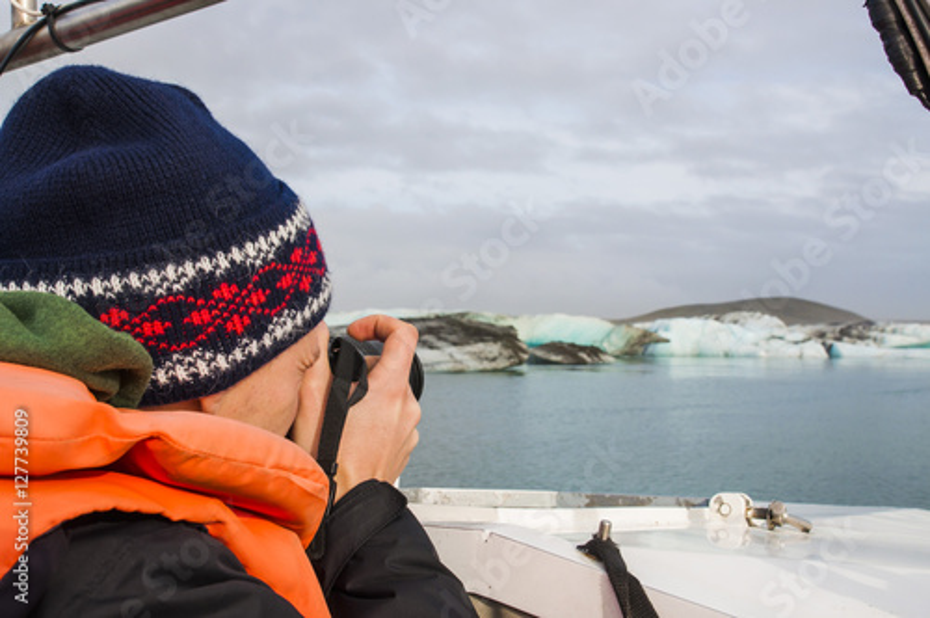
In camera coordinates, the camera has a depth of 939 millimetres.
